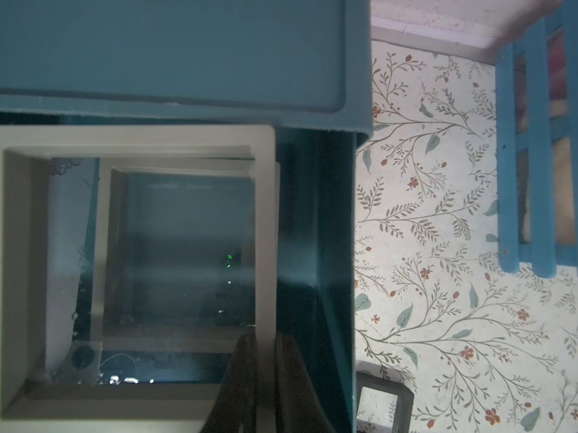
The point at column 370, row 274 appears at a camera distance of 33 cm.
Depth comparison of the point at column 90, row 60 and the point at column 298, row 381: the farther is the point at column 90, row 60.
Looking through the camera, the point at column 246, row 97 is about 10 cm away.
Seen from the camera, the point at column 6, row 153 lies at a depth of 9 cm.
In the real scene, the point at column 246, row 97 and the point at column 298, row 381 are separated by 10 cm, point to point.
